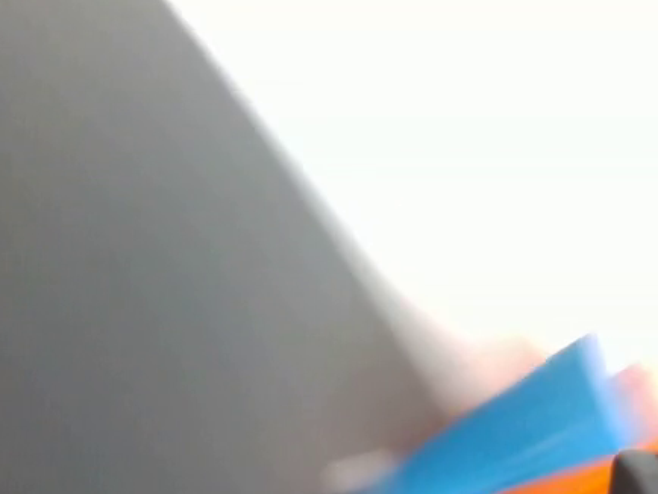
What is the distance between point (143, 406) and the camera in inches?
11.46

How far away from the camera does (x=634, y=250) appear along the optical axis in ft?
1.943

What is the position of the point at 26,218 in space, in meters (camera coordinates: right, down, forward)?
(-0.095, -0.009, 0.288)

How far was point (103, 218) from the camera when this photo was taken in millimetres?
329

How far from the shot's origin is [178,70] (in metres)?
0.473

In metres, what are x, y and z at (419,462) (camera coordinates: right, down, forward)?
(0.040, 0.097, 0.408)

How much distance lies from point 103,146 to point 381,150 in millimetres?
246

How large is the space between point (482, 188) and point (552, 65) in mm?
84

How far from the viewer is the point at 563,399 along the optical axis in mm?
367

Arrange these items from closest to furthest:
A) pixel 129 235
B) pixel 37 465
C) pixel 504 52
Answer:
pixel 37 465 → pixel 129 235 → pixel 504 52

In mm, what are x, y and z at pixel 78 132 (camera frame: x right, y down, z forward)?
(-94, -43, 347)

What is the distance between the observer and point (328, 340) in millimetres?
470

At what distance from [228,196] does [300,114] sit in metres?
0.134

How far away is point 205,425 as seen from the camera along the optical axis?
319 millimetres

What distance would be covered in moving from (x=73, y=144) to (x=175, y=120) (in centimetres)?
10.1

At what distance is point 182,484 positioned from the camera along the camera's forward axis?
290mm

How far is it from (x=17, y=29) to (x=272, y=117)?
0.749 feet

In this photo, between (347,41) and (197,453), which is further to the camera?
(347,41)

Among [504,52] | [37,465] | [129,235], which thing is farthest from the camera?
[504,52]

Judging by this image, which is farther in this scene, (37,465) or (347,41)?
(347,41)

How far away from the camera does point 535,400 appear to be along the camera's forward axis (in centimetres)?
37.7

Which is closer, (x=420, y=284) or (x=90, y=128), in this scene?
(x=90, y=128)

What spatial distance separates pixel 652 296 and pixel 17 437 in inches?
18.67
